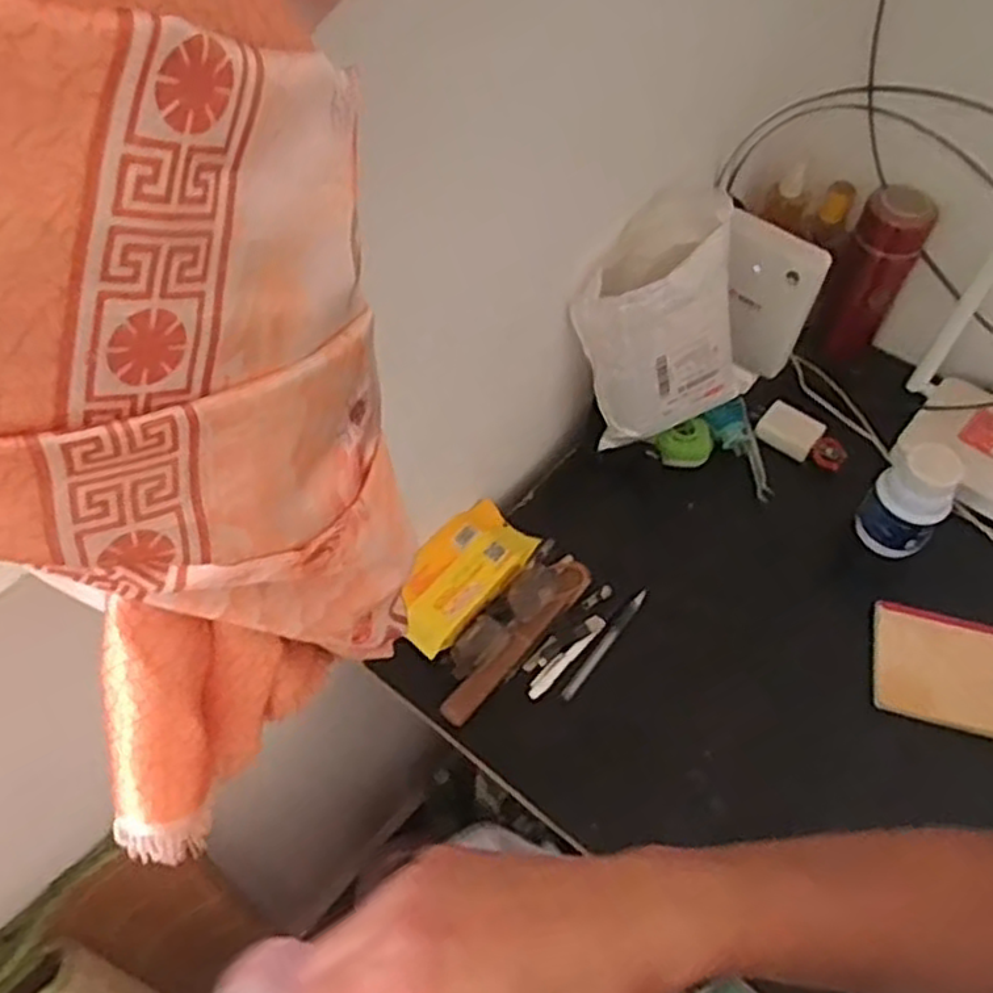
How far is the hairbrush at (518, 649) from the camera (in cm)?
74.7
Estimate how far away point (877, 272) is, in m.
0.879
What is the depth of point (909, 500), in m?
0.764
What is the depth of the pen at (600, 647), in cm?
75.7
